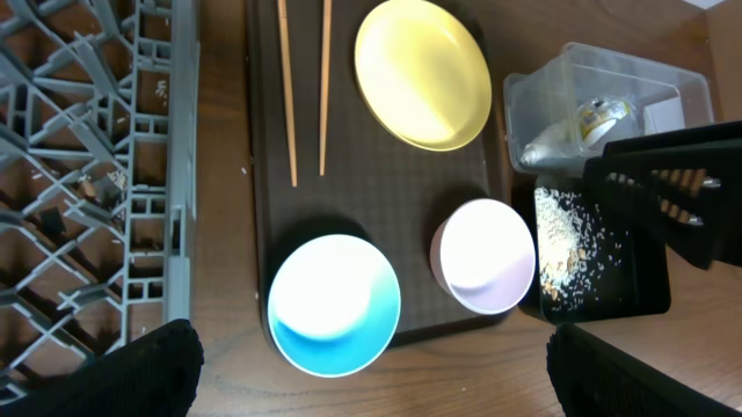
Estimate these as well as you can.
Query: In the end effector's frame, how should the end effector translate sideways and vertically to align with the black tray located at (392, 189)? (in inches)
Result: 0.8 to the right and 3.6 down
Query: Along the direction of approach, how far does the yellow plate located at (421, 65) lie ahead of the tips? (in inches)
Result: 16.1
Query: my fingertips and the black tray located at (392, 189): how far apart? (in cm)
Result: 32.4
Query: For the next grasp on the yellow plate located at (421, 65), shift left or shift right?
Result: right
